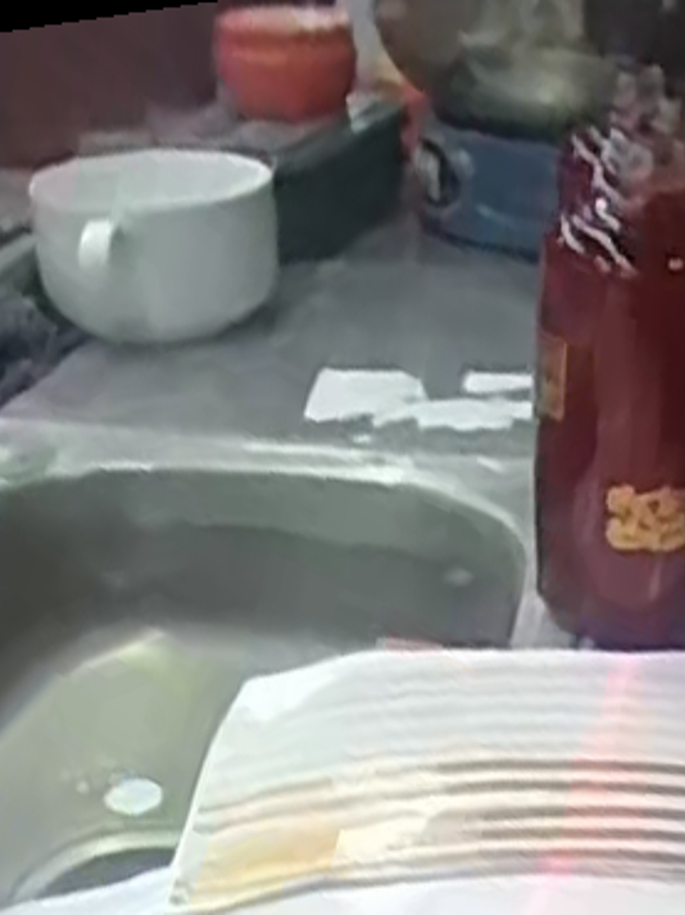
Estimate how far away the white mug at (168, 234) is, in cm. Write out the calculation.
Opposite edges: (34, 245), (278, 245)
Actual size ≈ 14.1 cm
Size in pixels = 278 - 34 = 244 px
Focal length ≈ 1630 px
Depth = focal length · actual size / size in pixels = 1630 · 14.1 / 244 = 94.2 cm
